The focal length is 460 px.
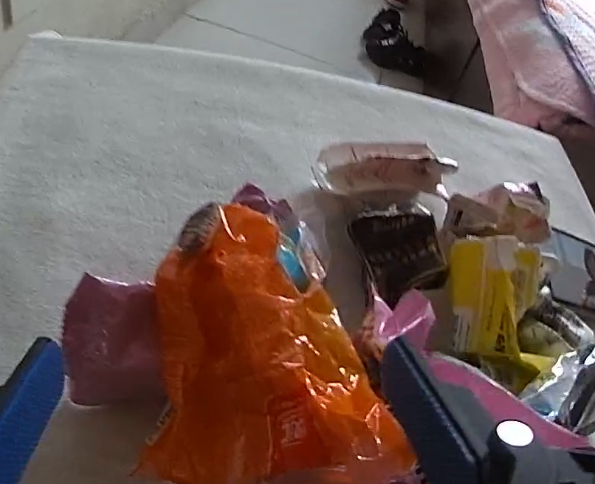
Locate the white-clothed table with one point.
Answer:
[117, 125]

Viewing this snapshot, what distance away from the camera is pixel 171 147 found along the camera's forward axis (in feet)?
0.922

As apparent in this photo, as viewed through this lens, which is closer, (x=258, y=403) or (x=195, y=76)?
(x=258, y=403)

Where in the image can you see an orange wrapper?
[265,368]

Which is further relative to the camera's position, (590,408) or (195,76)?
(195,76)

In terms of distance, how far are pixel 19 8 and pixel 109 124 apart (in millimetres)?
476

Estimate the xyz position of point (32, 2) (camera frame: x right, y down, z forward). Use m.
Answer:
(-0.405, -0.379, 0.551)

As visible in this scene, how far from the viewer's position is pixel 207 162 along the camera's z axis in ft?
0.925

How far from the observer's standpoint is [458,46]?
94.9 centimetres

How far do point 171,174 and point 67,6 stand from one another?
2.043 feet

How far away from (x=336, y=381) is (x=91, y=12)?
0.868 meters

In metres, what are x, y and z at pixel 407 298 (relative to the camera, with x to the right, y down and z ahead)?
(0.052, 0.026, 0.207)

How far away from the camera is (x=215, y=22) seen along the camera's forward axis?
1.178 metres

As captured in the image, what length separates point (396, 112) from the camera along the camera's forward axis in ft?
1.222

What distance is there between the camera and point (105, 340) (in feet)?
0.513

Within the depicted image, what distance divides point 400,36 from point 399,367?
4.394 ft

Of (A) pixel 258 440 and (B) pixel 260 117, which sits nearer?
(A) pixel 258 440

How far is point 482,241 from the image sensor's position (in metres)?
0.217

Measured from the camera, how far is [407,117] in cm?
37.2
